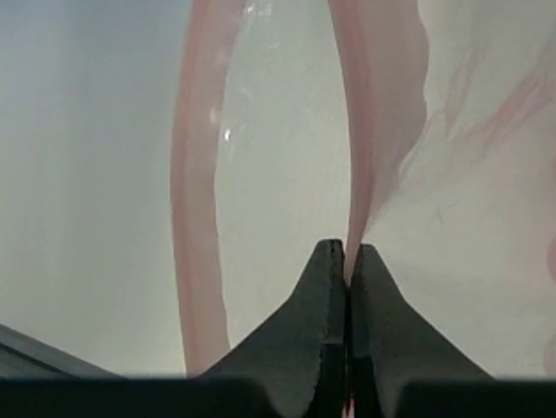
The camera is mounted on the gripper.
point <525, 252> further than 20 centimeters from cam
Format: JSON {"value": true}
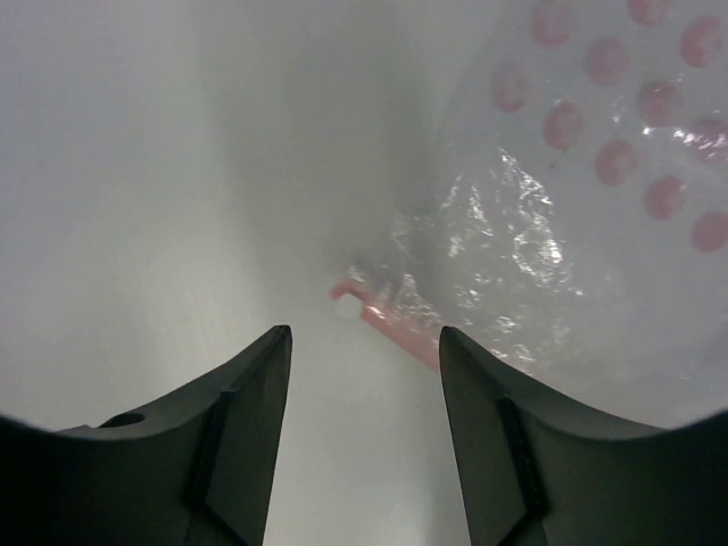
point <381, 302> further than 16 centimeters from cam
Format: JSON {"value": true}
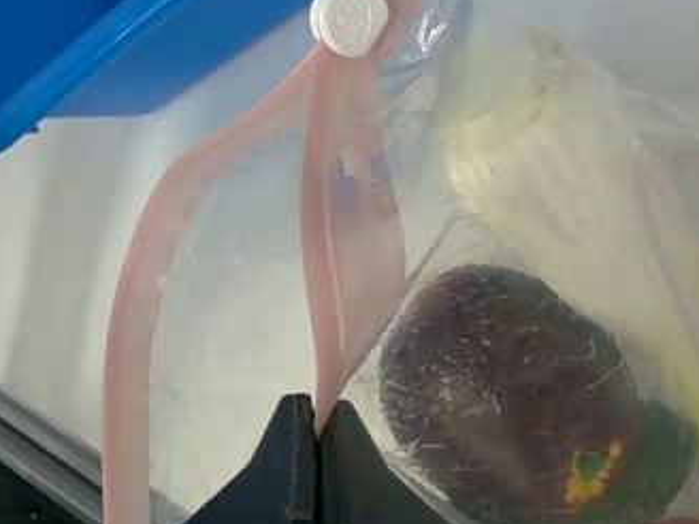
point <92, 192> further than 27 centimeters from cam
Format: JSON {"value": true}
